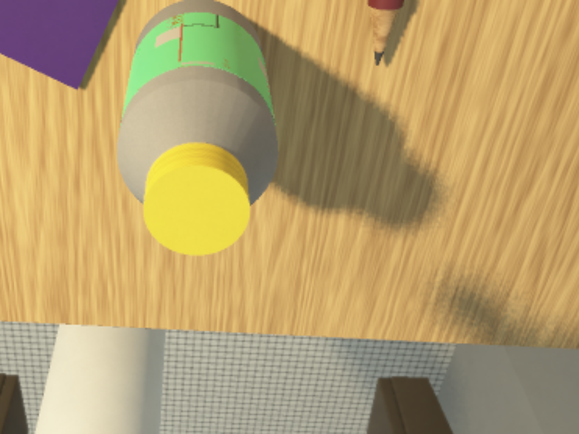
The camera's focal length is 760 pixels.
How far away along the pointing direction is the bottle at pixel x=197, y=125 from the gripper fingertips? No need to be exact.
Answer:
92 mm.
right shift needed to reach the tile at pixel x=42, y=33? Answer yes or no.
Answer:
No.
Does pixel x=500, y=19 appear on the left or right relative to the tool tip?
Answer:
Right.
